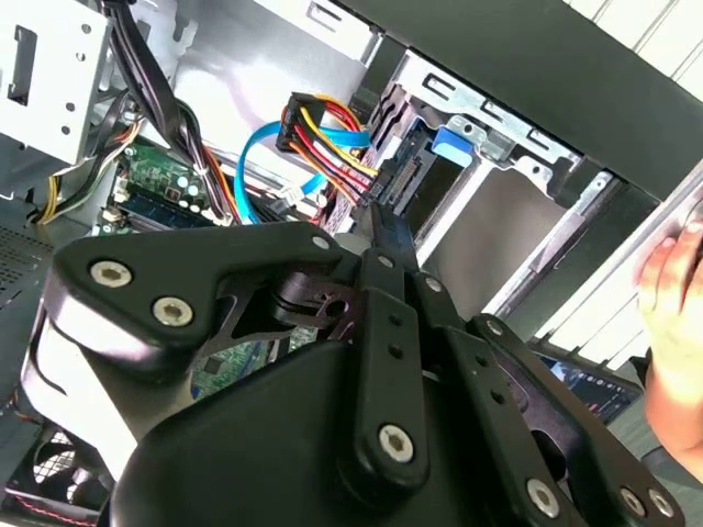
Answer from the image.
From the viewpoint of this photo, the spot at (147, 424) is seven centimetres away.
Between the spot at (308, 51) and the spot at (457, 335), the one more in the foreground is the spot at (457, 335).
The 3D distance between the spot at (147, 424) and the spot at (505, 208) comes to twenty-five centimetres.
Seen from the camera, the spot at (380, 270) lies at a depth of twelve centimetres.
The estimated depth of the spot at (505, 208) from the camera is twenty-seven centimetres.
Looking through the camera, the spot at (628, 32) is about twenty-nine centimetres away.
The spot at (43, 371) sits eight centimetres from the camera.
